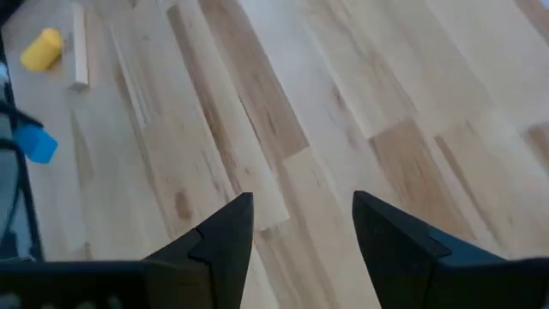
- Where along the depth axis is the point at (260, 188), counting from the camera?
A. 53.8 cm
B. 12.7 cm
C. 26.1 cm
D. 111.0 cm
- C
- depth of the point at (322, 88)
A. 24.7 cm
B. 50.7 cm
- A
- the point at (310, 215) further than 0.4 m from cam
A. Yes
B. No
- B
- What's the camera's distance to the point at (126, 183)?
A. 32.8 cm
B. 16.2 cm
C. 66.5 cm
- A
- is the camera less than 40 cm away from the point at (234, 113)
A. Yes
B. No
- A
